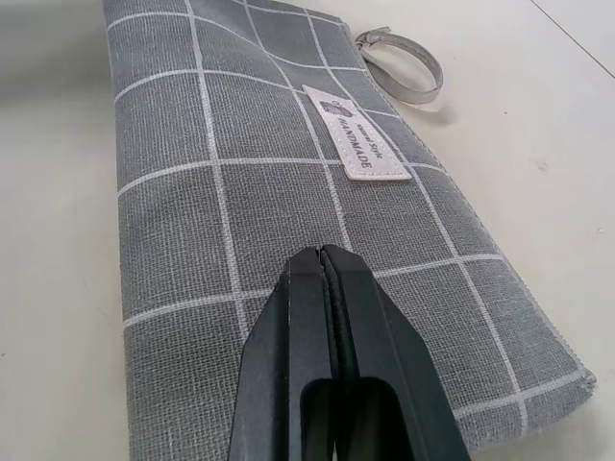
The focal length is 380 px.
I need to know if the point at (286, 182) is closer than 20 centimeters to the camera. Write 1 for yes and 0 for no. 1
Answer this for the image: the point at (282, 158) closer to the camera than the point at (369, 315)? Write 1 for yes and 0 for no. 0
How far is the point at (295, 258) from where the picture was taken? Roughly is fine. around 8 centimeters
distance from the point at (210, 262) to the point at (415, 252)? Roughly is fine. around 6 centimeters
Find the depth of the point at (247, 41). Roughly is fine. around 16 centimeters
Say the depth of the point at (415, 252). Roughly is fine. around 11 centimeters
